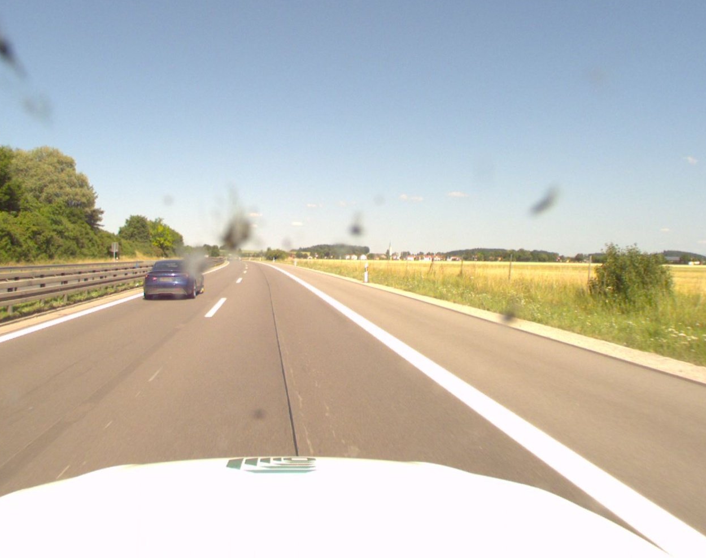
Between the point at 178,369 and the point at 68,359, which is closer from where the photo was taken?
the point at 178,369

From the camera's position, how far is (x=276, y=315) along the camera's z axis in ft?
45.8

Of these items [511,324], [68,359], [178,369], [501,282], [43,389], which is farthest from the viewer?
[501,282]

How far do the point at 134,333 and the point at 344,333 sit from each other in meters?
4.18

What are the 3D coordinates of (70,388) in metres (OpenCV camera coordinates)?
(-3.35, 1.27, 6.04)

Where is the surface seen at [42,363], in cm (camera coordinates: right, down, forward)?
(-456, 123, 741)

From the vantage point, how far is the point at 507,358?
27.4 feet

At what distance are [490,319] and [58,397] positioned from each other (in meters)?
9.80

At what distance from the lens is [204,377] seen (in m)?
6.77

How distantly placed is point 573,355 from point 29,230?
60.7 metres

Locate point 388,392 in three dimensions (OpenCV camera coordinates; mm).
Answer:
(324, 1216, 6227)

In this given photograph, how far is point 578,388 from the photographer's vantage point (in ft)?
21.6

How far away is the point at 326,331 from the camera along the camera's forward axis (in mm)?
11010

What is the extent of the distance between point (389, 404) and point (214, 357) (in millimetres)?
3449

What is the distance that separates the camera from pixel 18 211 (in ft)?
188

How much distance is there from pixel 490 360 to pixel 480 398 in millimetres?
2117

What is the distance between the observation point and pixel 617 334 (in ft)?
36.6

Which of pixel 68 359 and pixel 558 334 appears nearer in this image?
pixel 68 359

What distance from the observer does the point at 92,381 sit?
637 cm

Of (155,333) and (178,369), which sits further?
(155,333)

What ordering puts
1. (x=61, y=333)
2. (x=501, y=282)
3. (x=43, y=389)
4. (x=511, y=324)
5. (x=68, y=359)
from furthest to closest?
(x=501, y=282) > (x=511, y=324) > (x=61, y=333) > (x=68, y=359) > (x=43, y=389)

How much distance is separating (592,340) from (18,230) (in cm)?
5778

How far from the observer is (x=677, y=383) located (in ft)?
23.0
